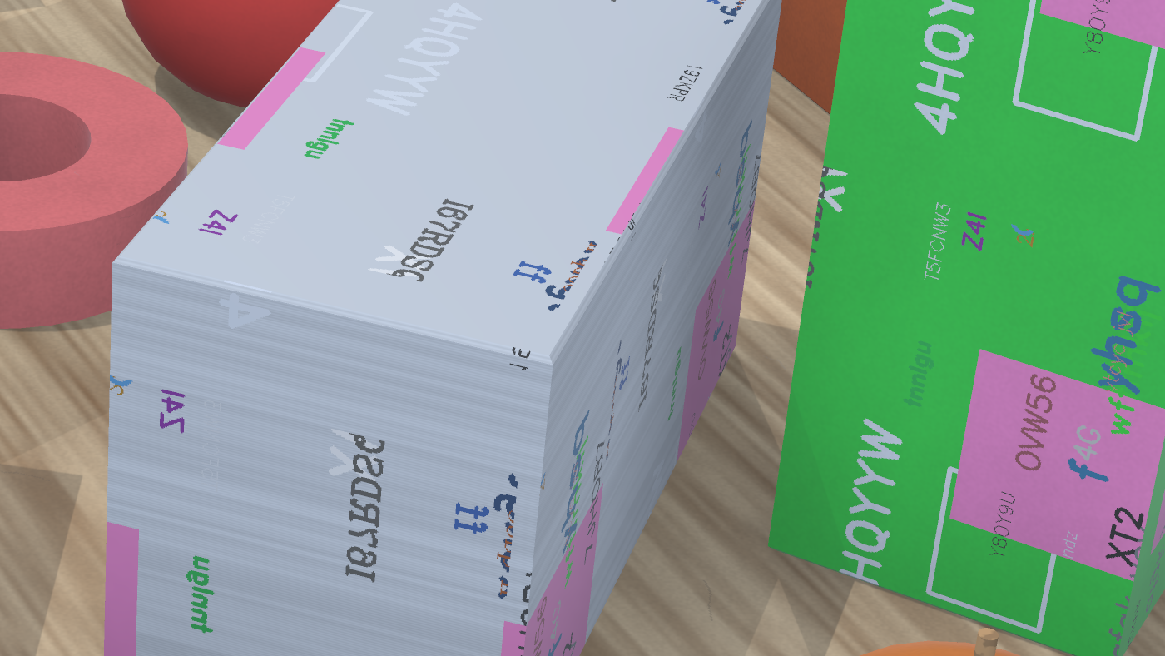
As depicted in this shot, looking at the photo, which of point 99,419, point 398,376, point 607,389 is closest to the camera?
point 398,376

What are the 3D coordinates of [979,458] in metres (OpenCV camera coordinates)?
(0.060, 0.020, 0.504)

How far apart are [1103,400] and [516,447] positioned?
0.319ft

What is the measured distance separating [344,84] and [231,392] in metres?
0.063

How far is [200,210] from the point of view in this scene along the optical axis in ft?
1.506

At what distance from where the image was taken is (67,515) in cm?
52.1

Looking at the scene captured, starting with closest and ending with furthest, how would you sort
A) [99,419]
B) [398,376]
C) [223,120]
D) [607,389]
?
[398,376] < [607,389] < [99,419] < [223,120]

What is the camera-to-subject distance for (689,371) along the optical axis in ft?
1.770

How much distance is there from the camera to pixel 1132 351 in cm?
48.4

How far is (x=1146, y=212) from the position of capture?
18.64 inches

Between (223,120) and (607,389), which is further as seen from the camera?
(223,120)

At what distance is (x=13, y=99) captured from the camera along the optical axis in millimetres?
597

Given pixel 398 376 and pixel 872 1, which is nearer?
pixel 398 376

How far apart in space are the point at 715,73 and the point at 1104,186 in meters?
0.066

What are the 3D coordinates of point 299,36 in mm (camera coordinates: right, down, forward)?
(-52, -53, 610)

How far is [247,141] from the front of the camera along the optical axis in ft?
1.565

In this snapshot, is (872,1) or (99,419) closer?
(872,1)

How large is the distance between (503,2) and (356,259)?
8.5cm

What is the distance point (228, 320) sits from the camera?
0.446m

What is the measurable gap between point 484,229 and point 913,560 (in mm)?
99

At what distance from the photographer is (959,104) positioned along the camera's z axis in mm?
479

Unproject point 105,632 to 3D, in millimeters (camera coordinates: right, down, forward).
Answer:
(-68, 43, 478)

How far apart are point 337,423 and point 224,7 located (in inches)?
6.96
